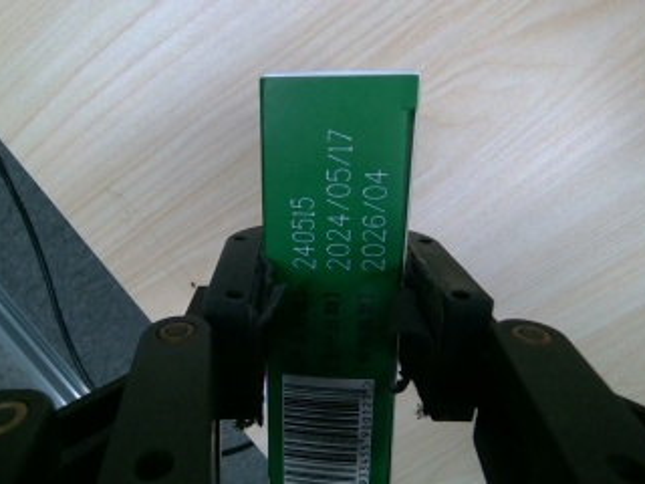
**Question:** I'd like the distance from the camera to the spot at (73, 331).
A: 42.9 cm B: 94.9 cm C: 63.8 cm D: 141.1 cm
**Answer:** B

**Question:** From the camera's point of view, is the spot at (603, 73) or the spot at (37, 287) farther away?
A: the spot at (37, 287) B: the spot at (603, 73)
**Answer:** A

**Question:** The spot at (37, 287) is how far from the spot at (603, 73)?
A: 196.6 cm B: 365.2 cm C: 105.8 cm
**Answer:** C

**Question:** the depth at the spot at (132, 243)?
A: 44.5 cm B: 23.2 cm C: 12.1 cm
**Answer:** B

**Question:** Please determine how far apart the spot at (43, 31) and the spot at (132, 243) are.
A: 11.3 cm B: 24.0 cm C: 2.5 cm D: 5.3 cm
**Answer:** A

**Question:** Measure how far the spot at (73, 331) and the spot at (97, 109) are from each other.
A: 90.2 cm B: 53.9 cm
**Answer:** A

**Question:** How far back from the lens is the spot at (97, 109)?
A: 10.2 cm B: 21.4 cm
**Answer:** B

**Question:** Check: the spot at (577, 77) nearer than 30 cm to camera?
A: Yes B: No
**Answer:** A

